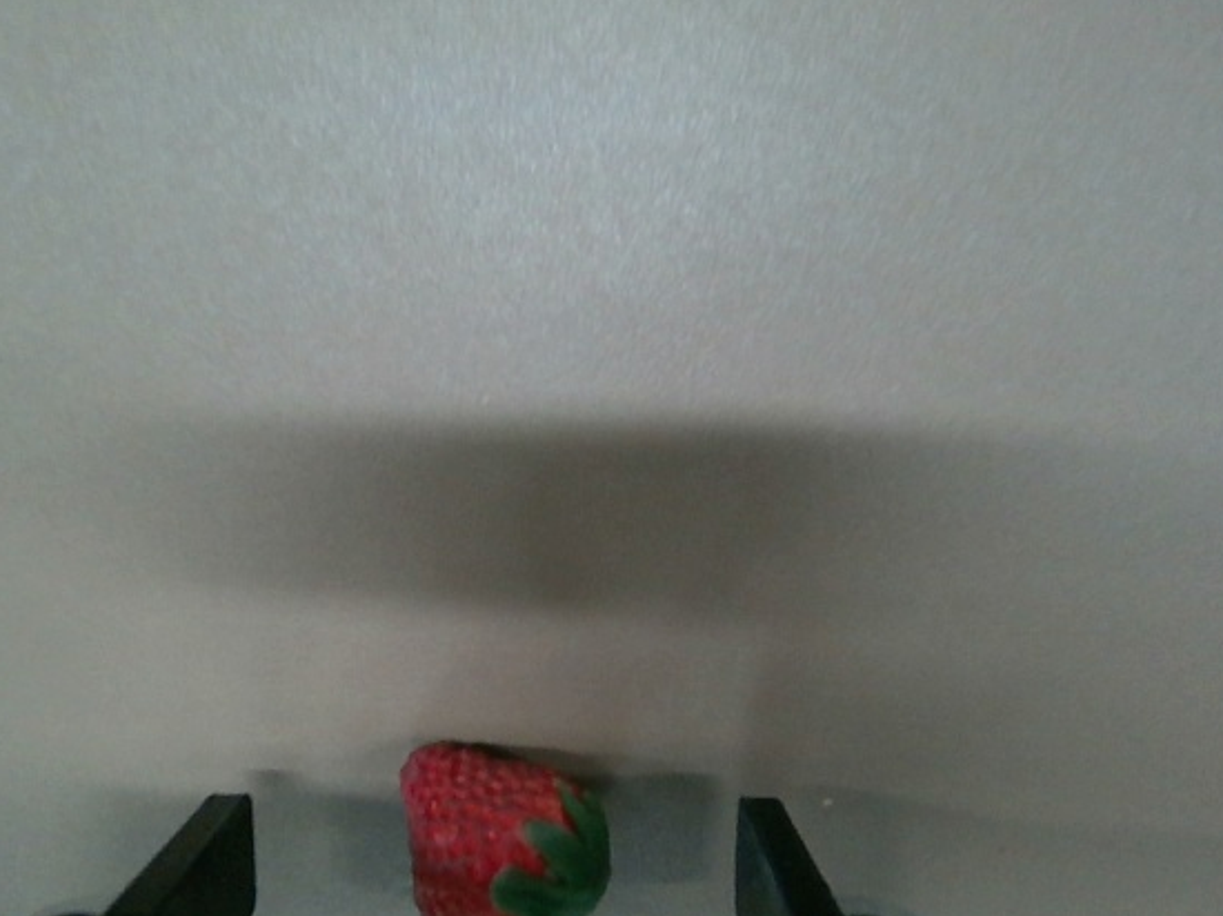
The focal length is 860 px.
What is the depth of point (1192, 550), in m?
0.131
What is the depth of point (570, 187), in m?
0.127
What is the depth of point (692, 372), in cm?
13.1
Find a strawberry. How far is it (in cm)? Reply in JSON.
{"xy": [510, 850], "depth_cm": 13.0}
